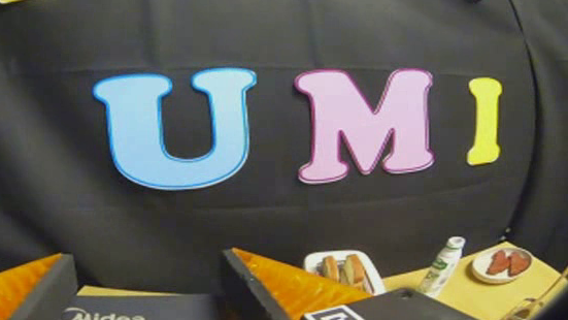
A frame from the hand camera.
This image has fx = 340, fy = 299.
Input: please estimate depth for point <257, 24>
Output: 26.4 in
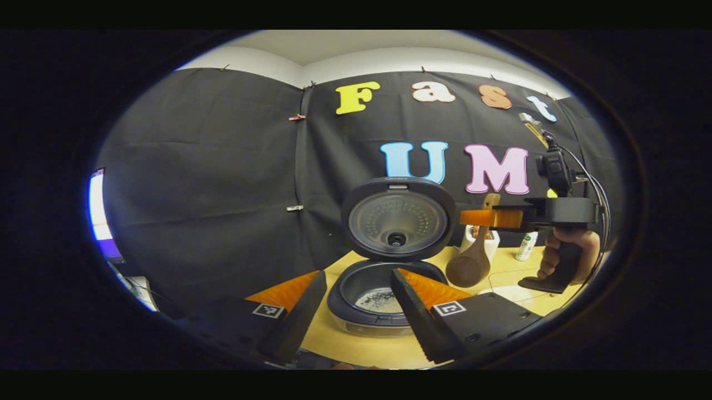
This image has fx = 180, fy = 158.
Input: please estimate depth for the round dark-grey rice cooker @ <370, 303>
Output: 14.8 in
